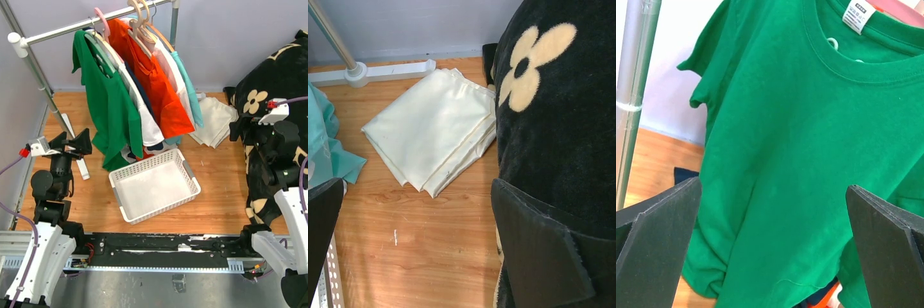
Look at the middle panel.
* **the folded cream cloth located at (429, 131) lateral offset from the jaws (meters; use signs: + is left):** -0.011
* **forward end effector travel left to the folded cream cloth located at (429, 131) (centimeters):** 26.4
